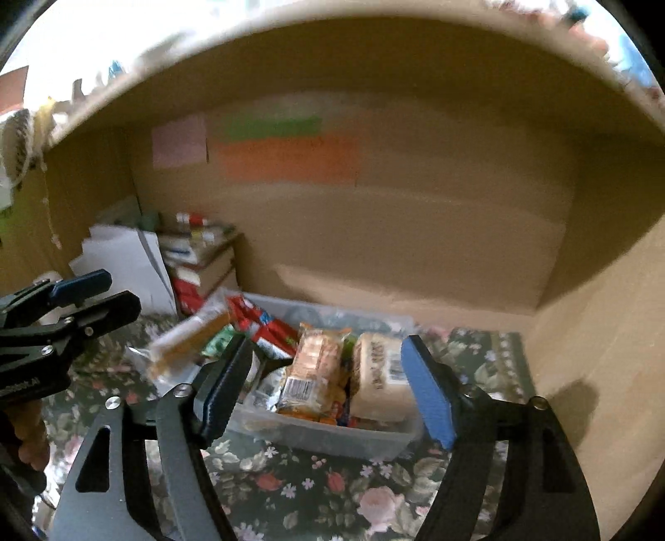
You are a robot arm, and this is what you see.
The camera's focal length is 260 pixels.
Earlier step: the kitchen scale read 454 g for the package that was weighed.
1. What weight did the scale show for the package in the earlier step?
454 g
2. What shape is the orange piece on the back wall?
It is roughly a rectangle, wider than it is tall.
3. please estimate depth for the snack bin at x=333, y=437
Approx. 18.1 centimeters
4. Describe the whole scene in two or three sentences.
A clear plastic bin filled with packaged food sits on a dark floral cloth, with cardboard walls around it. Books and papers are piled at the back left, and colored paper pieces are stuck on the back wall. Black gripper jaws with blue pads reach in from the bottom, and another gripper and part of a hand show at the left edge.
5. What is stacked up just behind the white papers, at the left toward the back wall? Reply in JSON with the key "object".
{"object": "a stack of books"}
